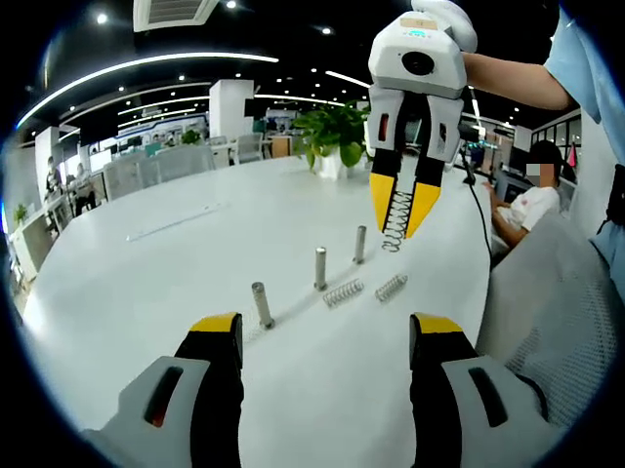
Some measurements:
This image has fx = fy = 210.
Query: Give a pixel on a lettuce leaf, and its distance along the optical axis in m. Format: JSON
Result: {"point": null, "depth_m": null}
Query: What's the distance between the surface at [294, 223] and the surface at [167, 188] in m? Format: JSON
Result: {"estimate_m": 0.666}
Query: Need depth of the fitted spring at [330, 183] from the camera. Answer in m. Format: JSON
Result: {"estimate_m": null}
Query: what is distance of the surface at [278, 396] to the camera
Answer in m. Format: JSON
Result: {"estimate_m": 0.126}
